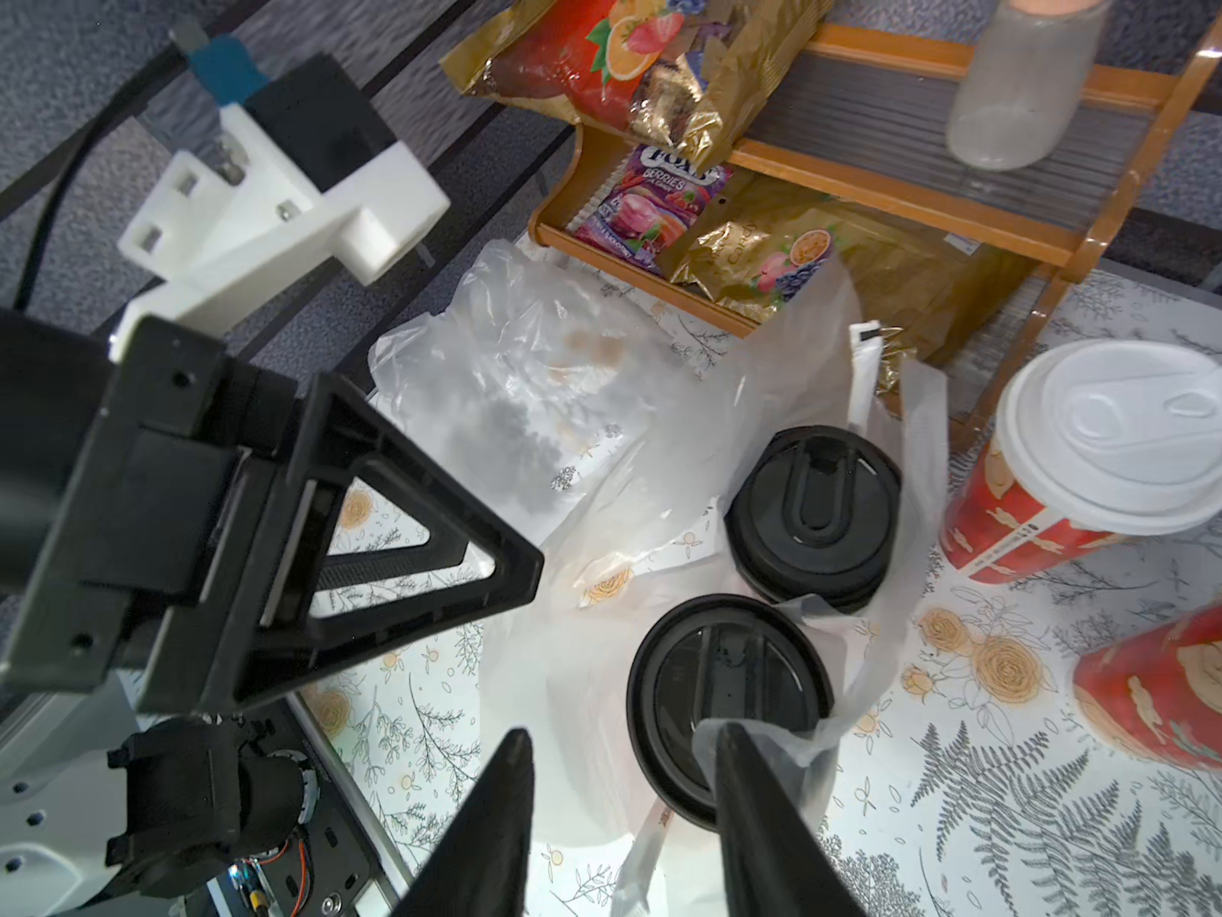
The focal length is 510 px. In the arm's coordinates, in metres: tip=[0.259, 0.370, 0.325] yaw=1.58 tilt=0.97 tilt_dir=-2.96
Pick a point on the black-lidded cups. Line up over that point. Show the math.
Black-lidded cups: pixel (731, 699)
Going straight down, the gripper lands at: (723, 755)
Gap right in the image ≈ 0.016 m
Gap up in the image ≈ 0.019 m
Image right, in the arm's axes = (cos(yaw), sin(yaw)) = (cos(1.58), sin(1.58)) = (-0.009, 1.000)
Image up, in the arm's axes = (-sin(yaw), cos(yaw)) = (-1.000, -0.009)
Move = gap right * image right + gap up * image up = 0.016 * (-0.009, 1.000) + 0.019 * (-1.000, -0.009) = (-0.019, 0.016) m
Target = tip + move = (0.259, 0.370) + (-0.019, 0.016) = (0.240, 0.386) m
Distance to move = sqrt((-0.019)^2 + 0.016^2) = 0.025 m
Lined up before moving (within 0.02 m)? 0.025 >= 0.02, so no
